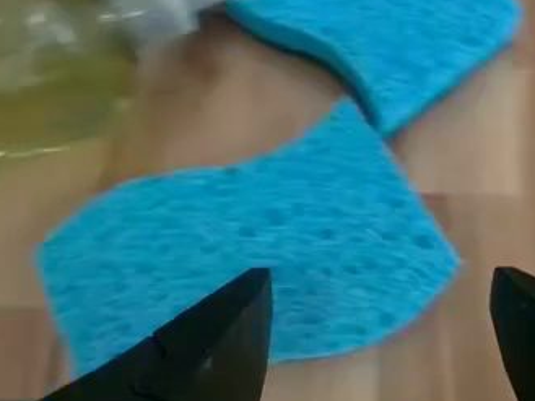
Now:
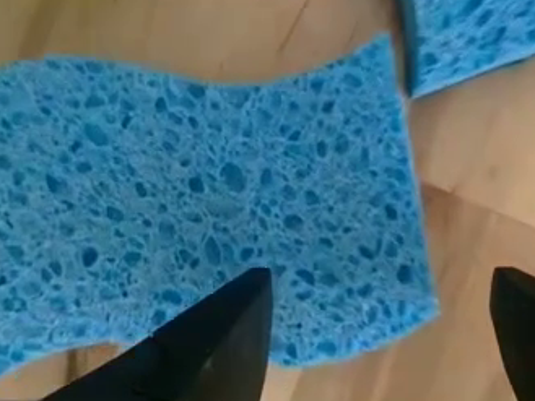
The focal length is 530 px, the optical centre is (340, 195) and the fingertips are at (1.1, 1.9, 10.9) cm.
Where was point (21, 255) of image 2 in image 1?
[130, 329]
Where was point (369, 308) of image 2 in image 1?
[408, 277]
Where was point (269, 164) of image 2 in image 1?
[297, 200]
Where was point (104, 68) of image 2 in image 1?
[162, 179]
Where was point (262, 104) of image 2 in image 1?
[279, 164]
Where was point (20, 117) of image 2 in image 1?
[110, 230]
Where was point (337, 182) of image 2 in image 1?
[350, 195]
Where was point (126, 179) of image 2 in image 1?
[196, 246]
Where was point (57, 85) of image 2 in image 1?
[132, 200]
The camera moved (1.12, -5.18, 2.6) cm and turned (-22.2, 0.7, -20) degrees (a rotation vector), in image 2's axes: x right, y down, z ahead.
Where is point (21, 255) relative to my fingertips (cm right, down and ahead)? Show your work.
Match in image 1: (130, 329)
Lens distortion: small
Corrected for the turn = (130, 329) rotated by (22.2, -0.7, 20) degrees = (124, 43)
Disparity in y = 43 − 255 = -212 px
Pixels from centre = 43 − 195 = -152 px
Depth = (focal length × move down − pixels from centre × move ahead) ÷ disparity = (530 × (-5.18) − (-152) × 2.6) ÷ (-212) = (-2745.4 − (-395.2)) ÷ (-212) = -2350.2 ÷ (-212) = 11.1 cm
Right of the camera = (x − centre x) × depth ÷ focal length = (21 − 340) × 11.1 ÷ 530 = -6.7 cm
Down from the camera = (y − centre y) × depth ÷ focal length = (255 − 195) × 11.1 ÷ 530 = 1.3 cm
Offset = (right, down, depth) − fingertips = (-6.7, 1.3, 11.1) − (1.1, 1.9, 10.9) = (-7.8, -0.6, 0.2) cm
Between the fingers? no
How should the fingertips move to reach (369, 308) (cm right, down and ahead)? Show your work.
Match in image 1: (408, 277)
Lens distortion: small
Corrected for the turn = (408, 277) rotated by (22.2, -0.7, 20) degrees = (406, 91)
Disparity in y = 91 − 308 = -217 px
Pixels from centre = 91 − 195 = -104 px
Depth = (focal length × move down − pixels from centre × move ahead) ÷ disparity = (530 × (-5.18) − (-104) × 2.6) ÷ (-217) = (-2745.4 − (-270.4)) ÷ (-217) = -2475 ÷ (-217) = 11.4 cm
Right of the camera = (x − centre x) × depth ÷ focal length = (369 − 340) × 11.4 ÷ 530 = 0.6 cm
Down from the camera = (y − centre y) × depth ÷ focal length = (308 − 195) × 11.4 ÷ 530 = 2.4 cm
Offset = (right, down, depth) − fingertips = (0.6, 2.4, 11.4) − (1.1, 1.9, 10.9) = (-0.5, 0.5, 0.5) cm
Between the fingers? yes
